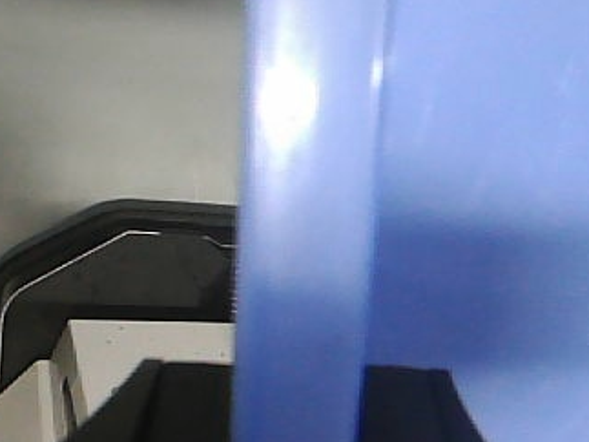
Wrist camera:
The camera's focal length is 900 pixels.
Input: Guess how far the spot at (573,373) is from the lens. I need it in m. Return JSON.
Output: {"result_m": 0.157}
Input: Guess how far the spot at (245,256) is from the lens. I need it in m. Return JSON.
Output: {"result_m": 0.086}
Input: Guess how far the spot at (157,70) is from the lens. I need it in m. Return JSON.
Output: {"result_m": 1.017}
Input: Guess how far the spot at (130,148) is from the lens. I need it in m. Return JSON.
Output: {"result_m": 1.010}
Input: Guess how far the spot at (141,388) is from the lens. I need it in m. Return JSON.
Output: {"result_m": 0.105}
